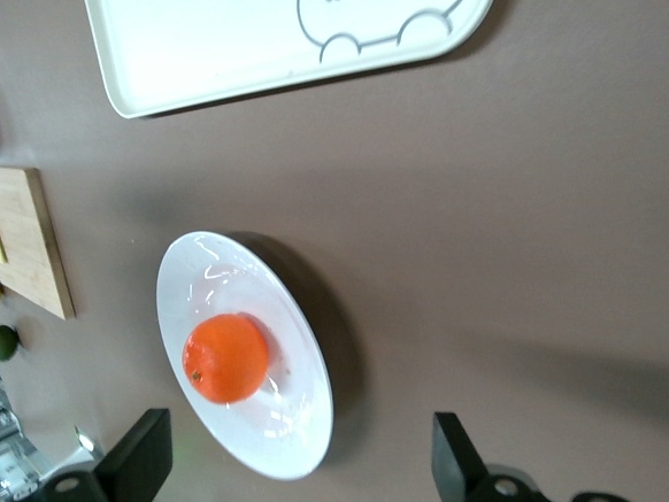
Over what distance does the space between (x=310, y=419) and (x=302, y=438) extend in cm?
2.2

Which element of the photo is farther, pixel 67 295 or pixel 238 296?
pixel 67 295

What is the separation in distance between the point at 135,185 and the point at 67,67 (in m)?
0.161

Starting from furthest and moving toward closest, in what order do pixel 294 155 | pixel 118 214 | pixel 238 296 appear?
pixel 118 214
pixel 238 296
pixel 294 155

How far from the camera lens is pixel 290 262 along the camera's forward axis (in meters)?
0.343

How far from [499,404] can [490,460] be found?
43 millimetres

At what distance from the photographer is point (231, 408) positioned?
1.378 feet

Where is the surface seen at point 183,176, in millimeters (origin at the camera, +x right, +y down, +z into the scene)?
(-136, -67, 402)

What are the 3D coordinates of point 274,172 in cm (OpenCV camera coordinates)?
(-4.4, -5.7, 32.8)

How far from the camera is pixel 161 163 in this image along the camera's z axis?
0.421 m

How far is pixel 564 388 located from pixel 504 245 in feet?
0.272

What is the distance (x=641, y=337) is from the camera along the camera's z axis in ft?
0.666

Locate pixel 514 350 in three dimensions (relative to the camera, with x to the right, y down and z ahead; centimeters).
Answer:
(10.0, 5.6, 24.5)

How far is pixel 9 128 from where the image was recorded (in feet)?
2.151

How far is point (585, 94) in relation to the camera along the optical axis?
19.3 cm

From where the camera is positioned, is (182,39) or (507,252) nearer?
(507,252)

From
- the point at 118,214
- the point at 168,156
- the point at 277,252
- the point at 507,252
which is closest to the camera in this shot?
the point at 507,252

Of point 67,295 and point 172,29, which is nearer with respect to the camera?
point 172,29

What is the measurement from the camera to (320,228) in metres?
0.313

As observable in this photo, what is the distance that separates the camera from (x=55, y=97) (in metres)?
0.528

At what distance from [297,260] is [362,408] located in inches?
4.85

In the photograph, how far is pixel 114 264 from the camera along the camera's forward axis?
55.2 cm

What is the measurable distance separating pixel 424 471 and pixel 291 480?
0.561 ft
